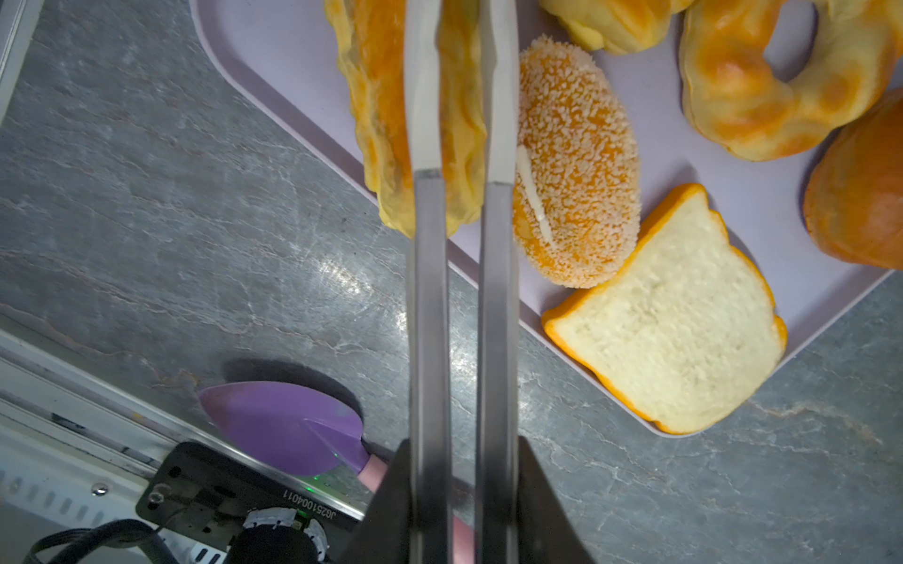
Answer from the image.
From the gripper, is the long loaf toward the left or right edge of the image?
left
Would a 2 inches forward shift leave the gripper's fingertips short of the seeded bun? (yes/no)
yes
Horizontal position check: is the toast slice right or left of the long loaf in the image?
right
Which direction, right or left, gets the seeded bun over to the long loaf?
left
